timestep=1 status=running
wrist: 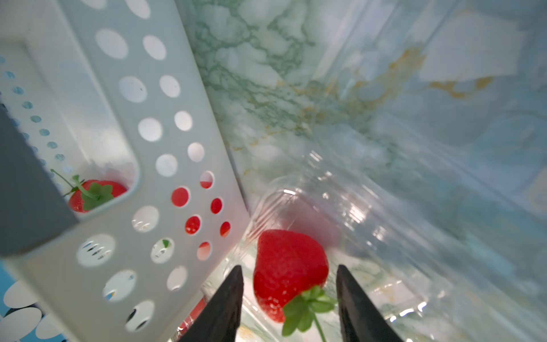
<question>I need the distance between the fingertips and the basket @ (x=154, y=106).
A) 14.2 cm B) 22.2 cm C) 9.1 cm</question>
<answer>C</answer>
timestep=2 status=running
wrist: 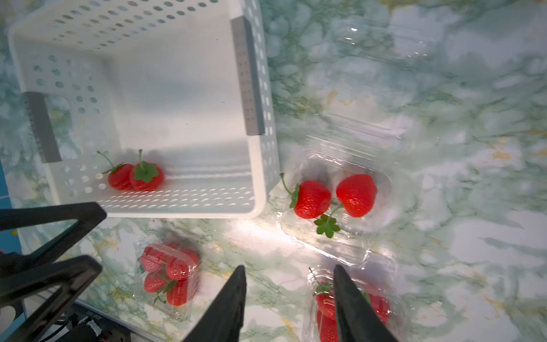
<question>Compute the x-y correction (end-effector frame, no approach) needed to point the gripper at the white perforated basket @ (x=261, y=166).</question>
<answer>Left 1.7 cm, then up 1.9 cm</answer>
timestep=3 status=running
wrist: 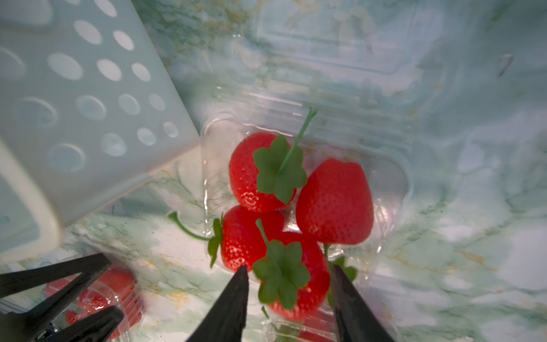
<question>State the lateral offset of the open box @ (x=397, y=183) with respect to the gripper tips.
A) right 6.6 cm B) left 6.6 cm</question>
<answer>A</answer>
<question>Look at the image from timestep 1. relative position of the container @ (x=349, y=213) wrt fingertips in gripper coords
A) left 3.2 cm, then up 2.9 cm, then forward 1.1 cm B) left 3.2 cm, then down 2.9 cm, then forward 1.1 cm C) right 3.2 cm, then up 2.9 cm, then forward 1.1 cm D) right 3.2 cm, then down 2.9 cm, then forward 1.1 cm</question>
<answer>C</answer>
